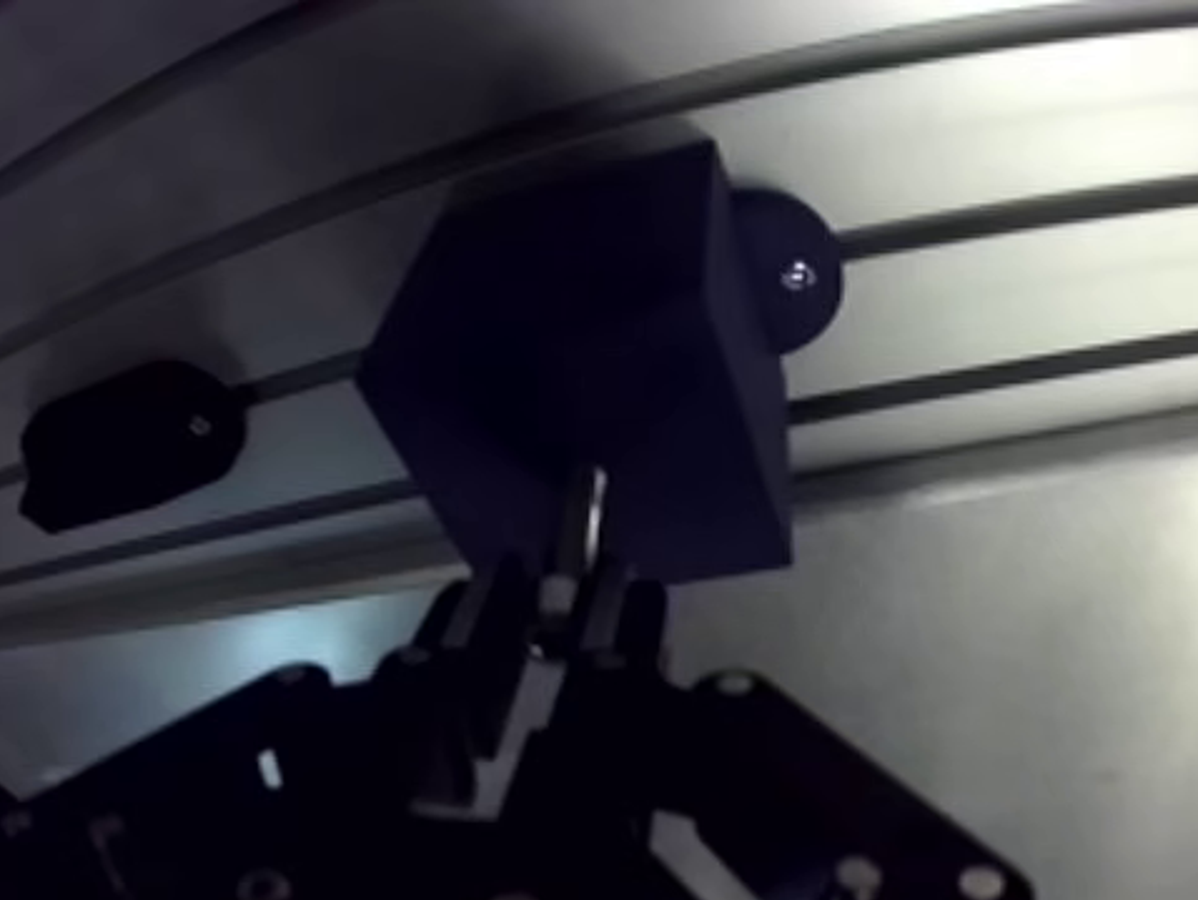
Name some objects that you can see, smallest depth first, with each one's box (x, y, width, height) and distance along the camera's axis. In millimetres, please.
1. black plastic object: [356, 143, 481, 439], 173 mm
2. black round object: [732, 191, 110, 165], 229 mm
3. black plastic object: [20, 361, 226, 173], 266 mm

